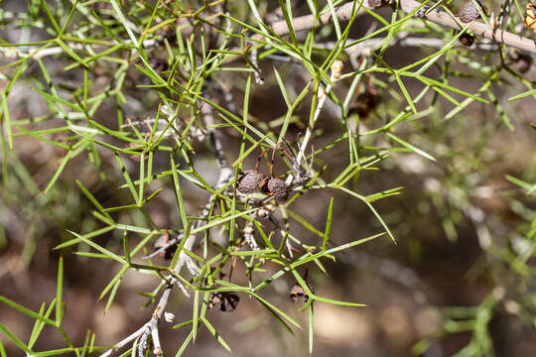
> What's the pair of seed pods's width, in cm? Tell me briefly.
1.5cm or so.
